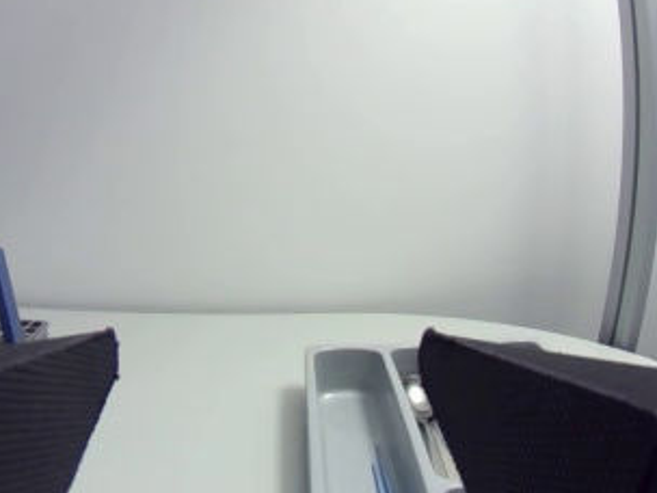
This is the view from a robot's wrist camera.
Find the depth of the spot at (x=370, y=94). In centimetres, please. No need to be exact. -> 77 centimetres
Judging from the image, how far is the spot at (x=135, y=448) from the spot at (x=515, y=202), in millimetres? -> 734 millimetres
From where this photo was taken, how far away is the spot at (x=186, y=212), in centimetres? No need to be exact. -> 77 centimetres
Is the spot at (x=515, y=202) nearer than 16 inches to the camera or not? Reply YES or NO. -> NO
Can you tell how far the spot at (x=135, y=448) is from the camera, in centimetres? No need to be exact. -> 42 centimetres
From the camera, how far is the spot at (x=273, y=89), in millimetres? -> 749 millimetres
